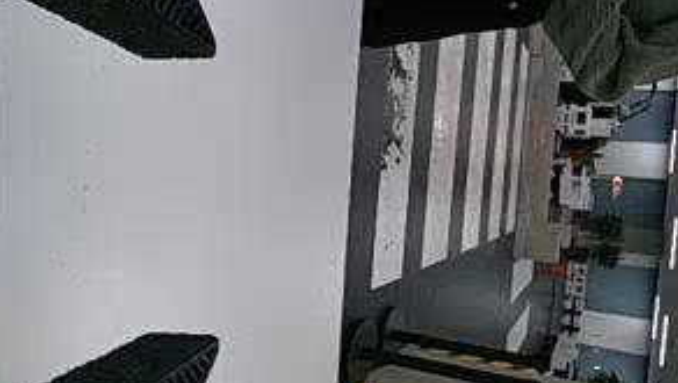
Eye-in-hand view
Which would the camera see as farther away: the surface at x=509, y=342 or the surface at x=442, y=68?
surface at x=509, y=342
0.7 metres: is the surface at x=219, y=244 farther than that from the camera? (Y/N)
N
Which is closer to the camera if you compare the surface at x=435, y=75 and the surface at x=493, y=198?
surface at x=435, y=75
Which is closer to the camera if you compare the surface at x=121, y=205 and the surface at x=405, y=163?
surface at x=121, y=205
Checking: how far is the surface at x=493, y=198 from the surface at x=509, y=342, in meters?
2.87
